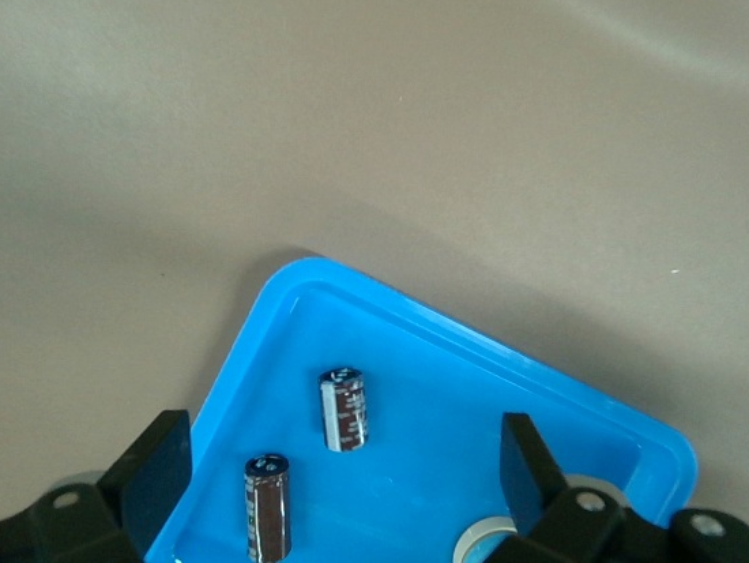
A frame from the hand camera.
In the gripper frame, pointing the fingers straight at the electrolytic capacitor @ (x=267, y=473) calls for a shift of 0.062 metres to the left and 0.103 metres down.
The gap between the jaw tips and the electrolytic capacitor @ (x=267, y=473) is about 0.205 metres.
